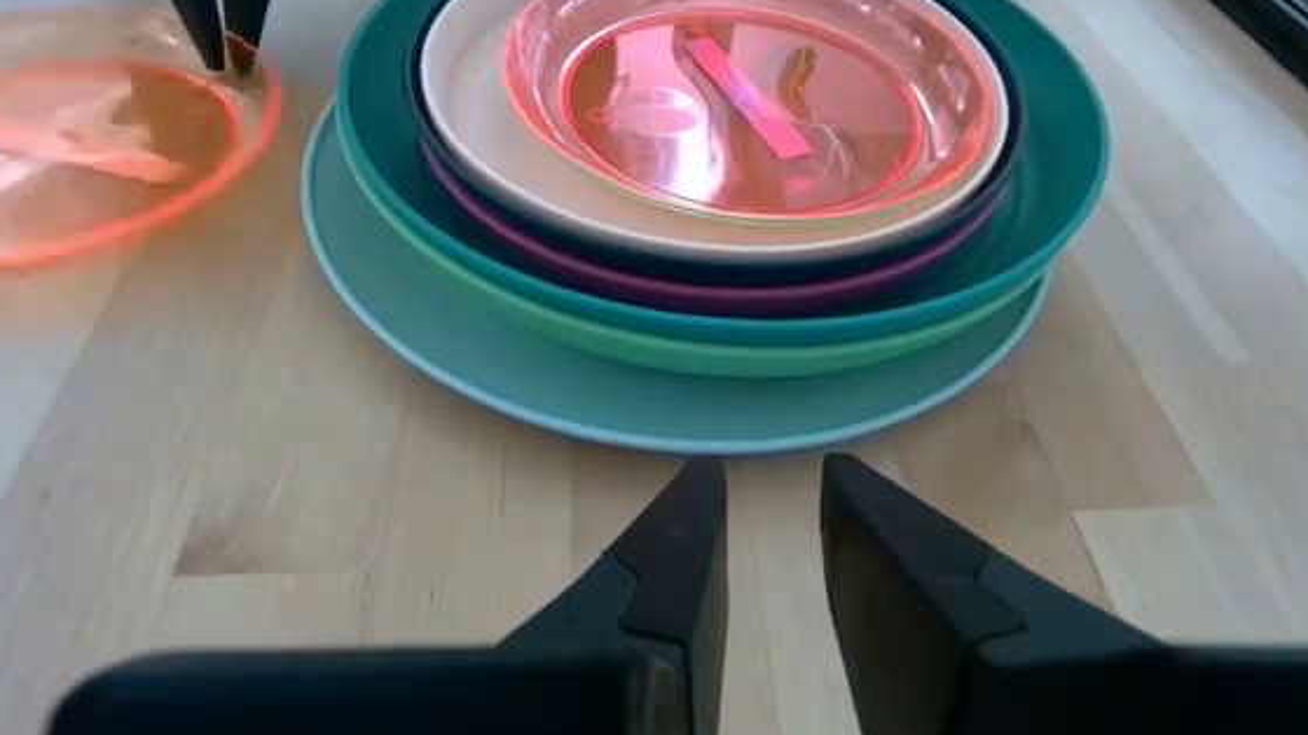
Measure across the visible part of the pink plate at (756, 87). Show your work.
True size ~ 15.6 cm
Edges: (508, 88), (1000, 88)
Size in the image = 1000 - 508 = 492 px
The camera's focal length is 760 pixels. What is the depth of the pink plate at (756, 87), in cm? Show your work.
Distance from the camera = focal length * true size / size in the image = 760 * 15.6 / 492 = 24.1 cm
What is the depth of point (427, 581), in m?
0.183
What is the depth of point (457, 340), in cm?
21.3
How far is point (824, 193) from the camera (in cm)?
22.7
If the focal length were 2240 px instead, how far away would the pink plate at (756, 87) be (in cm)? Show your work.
Distance from the camera = focal length * true size / size in the image = 2240 * 15.6 / 492 = 71.0 cm
